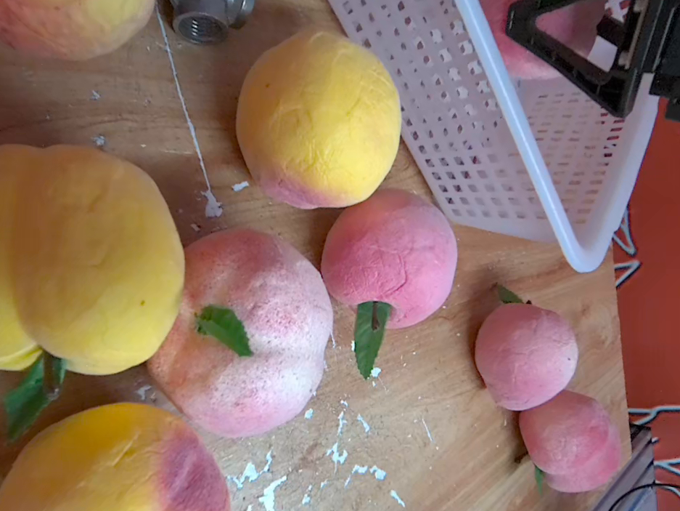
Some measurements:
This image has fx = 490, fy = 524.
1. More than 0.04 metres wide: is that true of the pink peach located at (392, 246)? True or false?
True.
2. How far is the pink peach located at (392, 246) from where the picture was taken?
About 0.250 metres.
